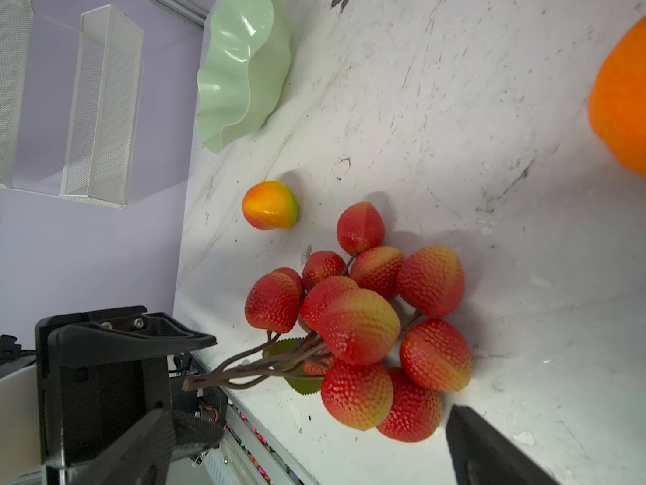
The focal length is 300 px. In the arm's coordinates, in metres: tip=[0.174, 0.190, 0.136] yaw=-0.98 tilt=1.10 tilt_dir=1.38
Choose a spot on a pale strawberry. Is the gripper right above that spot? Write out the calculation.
Pale strawberry: at (435, 355)
Going straight down, the gripper lands at: (462, 383)
Offset right in the image ≈ -0.007 m
Offset up in the image ≈ 0.013 m
Image right, in the arm's axes = (cos(yaw), sin(yaw)) = (cos(-0.98), sin(-0.98)) = (0.557, -0.830)
Image up, in the arm's axes = (-sin(yaw), cos(yaw)) = (0.830, 0.557)
Move = offset right × image right + offset up × image up = -0.007 × (0.557, -0.830) + 0.013 × (0.830, 0.557) = (0.007, 0.013) m
Target = tip + move = (0.174, 0.190) + (0.007, 0.013) = (0.181, 0.203) m
Distance to move = √(0.007² + 0.013²) = 0.015 m
Lined up (within 0.02 m)? 0.015 < 0.02, so yes
